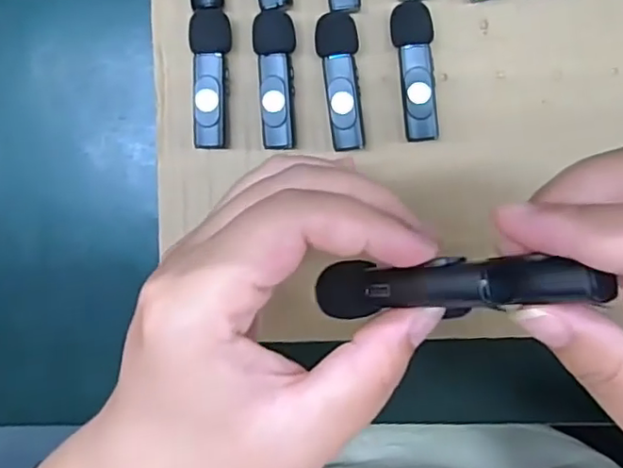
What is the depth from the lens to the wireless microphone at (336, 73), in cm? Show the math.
Opposite edges: (334, 11), (343, 151)
Real size parallel to the image plane ~ 6.7 cm
Size in pixels = sqrt((343 - 334)**2 + (151 - 11)**2) = 140 px
Focal length ~ 590 px
Depth = focal length * real size / size in pixels = 590 * 6.7 / 140 = 28.2 cm
